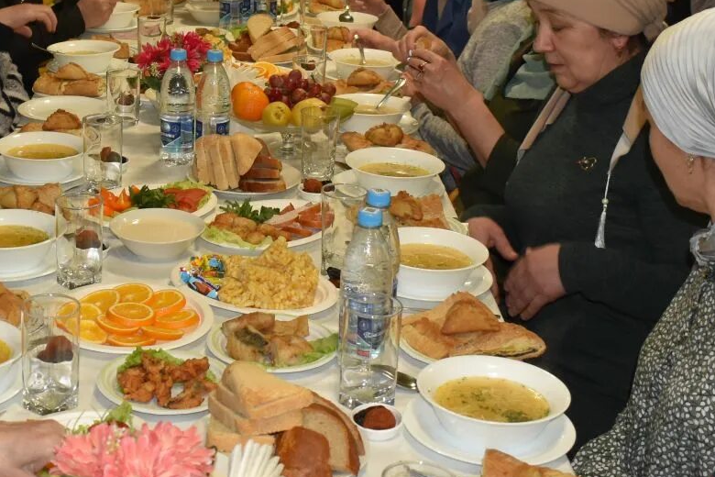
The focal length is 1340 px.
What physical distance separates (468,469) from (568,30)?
1.39 meters

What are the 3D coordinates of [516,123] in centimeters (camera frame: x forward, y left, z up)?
(392, -45, 33)

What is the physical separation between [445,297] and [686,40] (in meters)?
0.74

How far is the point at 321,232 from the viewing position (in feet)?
9.85

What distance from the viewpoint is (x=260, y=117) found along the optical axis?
3882 mm

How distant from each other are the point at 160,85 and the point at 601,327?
1600 mm

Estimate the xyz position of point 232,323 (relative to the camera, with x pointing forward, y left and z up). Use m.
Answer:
(2.46, 0.23, -0.15)

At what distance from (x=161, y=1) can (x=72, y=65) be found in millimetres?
1161

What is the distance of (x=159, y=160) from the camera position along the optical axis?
363 centimetres

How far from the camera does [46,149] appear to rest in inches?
140

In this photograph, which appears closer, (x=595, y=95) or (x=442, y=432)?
(x=442, y=432)

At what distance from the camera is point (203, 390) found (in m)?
2.21

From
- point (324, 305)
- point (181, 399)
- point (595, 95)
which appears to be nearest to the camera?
point (181, 399)

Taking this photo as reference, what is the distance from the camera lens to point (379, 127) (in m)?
3.96

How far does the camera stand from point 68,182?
3309 mm

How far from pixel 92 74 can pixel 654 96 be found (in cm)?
246

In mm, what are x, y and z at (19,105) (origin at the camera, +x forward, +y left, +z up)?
(4194, 1085, 423)

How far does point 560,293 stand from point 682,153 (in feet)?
2.15

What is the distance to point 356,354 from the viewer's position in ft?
7.91

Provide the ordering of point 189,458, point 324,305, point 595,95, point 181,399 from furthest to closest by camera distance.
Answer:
1. point 595,95
2. point 324,305
3. point 181,399
4. point 189,458

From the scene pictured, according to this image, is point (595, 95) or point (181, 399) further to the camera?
point (595, 95)

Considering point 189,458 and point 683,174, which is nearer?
point 189,458

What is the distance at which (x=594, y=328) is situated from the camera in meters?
3.06
